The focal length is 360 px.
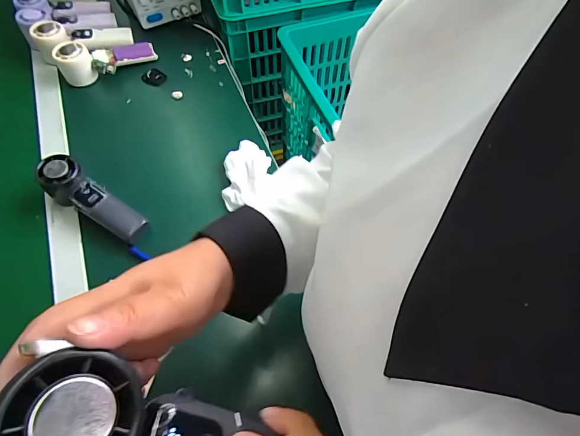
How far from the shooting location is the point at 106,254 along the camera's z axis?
0.475 metres

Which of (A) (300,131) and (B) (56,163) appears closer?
(B) (56,163)

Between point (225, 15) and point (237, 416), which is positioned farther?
point (225, 15)

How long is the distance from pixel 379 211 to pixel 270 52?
67.1 centimetres

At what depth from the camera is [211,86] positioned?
2.139ft

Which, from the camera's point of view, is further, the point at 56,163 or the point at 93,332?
the point at 56,163

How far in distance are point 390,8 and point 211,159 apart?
1.817ft

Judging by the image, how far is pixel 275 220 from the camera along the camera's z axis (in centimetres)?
27.2

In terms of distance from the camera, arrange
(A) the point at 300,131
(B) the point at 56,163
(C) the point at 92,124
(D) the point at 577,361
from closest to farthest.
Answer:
(D) the point at 577,361 < (B) the point at 56,163 < (C) the point at 92,124 < (A) the point at 300,131

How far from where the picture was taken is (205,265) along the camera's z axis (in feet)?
0.746

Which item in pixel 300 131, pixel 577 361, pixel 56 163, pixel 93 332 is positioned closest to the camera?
pixel 577 361

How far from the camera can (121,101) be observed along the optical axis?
639 mm

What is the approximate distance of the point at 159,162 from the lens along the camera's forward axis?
0.673 m

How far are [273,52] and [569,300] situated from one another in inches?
29.35

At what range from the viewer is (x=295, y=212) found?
0.278 meters

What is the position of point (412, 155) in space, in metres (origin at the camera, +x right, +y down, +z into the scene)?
(0.059, -0.030, 0.174)

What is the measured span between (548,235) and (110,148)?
677 mm

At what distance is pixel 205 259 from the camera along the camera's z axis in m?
0.232

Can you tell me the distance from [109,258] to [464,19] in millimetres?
468

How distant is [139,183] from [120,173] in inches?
1.44

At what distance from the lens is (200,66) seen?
26.98 inches

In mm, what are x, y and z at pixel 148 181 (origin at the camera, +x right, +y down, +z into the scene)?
(-267, -69, 678)

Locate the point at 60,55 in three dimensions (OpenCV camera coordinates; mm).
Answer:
(-390, -276, 611)
